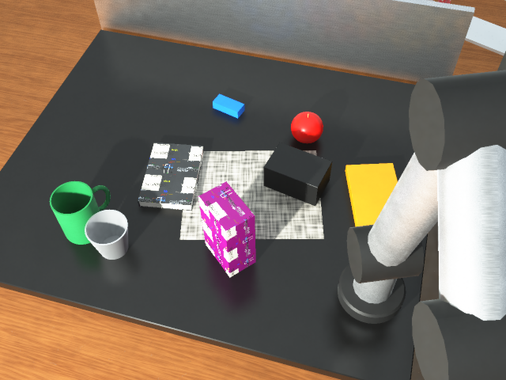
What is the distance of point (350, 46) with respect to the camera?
149.3cm

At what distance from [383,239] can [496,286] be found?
1.040 ft

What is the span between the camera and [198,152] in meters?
1.340

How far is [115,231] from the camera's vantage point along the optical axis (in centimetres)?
121.5

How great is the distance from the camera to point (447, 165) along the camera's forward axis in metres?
0.591

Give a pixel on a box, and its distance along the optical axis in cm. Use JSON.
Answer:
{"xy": [228, 228], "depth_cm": 102.8}

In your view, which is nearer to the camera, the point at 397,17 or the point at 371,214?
the point at 371,214

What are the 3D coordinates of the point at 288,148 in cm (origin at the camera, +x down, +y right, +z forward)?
(-9.4, 8.0, 127.9)

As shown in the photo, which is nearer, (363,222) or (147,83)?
(363,222)

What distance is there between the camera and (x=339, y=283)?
3.656ft

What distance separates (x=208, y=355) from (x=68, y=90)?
0.964 meters

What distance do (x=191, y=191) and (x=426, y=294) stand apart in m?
0.890

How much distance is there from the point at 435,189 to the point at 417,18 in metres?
0.822

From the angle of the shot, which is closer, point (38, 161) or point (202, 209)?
point (202, 209)

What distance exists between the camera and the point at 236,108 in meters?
1.427

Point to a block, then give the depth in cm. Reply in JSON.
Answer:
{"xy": [228, 106], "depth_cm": 143.2}

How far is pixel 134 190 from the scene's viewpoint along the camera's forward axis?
1.303 meters

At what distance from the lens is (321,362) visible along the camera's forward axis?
1.053 meters

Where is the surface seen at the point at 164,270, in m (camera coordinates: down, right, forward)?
(0.167, -0.185, 1.175)
